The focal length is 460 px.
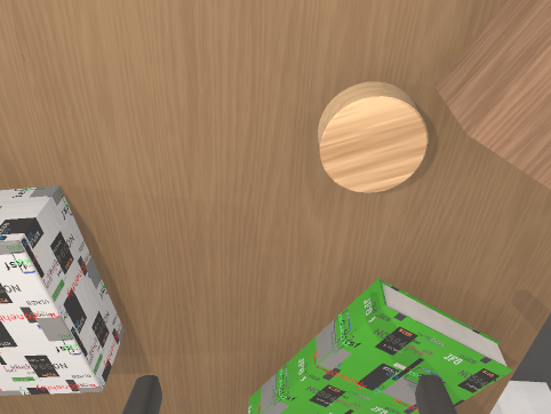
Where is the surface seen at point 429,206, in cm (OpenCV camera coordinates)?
(9.2, 0.0, 27.9)

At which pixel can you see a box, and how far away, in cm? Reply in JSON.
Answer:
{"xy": [4, 297], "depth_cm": 25.5}

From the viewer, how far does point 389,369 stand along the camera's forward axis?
328 mm

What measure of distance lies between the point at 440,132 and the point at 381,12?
71 millimetres

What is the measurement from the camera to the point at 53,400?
0.407 meters

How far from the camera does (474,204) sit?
27.7 centimetres

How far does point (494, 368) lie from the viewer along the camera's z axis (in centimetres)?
32.5

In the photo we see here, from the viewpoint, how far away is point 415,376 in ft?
1.090

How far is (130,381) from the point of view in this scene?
1.270 ft

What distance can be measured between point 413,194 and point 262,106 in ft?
0.337

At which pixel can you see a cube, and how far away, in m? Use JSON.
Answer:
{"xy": [545, 86], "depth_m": 0.180}

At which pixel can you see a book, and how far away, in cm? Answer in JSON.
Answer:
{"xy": [373, 375], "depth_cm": 33.3}

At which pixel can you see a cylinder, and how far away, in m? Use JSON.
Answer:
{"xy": [372, 137], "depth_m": 0.231}

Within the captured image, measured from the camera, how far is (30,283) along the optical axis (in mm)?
248

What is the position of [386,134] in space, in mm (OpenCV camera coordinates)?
(55, -35, 230)

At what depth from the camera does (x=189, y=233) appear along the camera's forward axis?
0.295 meters
